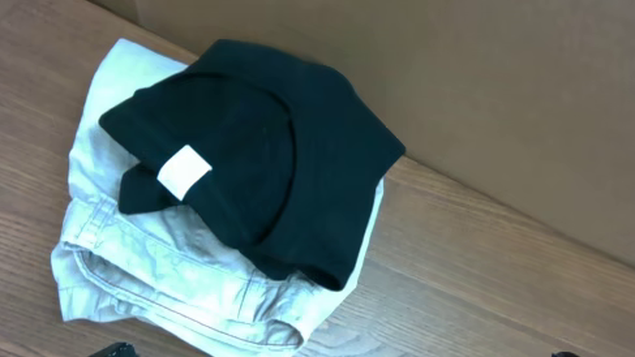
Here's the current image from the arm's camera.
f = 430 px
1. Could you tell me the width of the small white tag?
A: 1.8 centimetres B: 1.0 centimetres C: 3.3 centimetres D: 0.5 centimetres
C
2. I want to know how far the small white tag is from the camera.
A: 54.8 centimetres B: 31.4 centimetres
B
